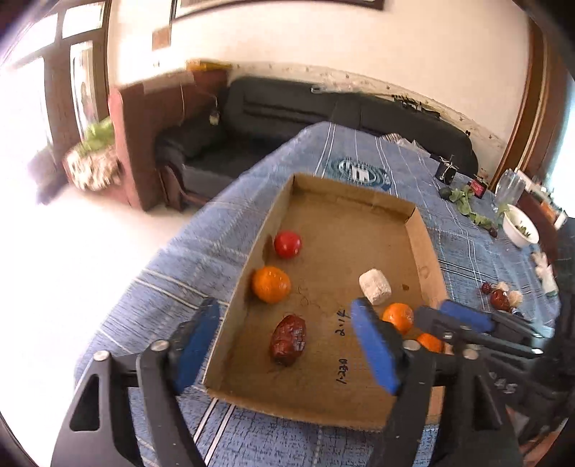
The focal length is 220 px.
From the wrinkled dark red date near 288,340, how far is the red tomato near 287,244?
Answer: 10.1 centimeters.
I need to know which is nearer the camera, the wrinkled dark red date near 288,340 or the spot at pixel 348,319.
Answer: The wrinkled dark red date near 288,340.
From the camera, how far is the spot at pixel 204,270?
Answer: 21.5 centimeters.
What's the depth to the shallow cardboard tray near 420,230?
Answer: 27.4 centimeters.
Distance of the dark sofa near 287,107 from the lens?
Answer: 125.5 centimeters.
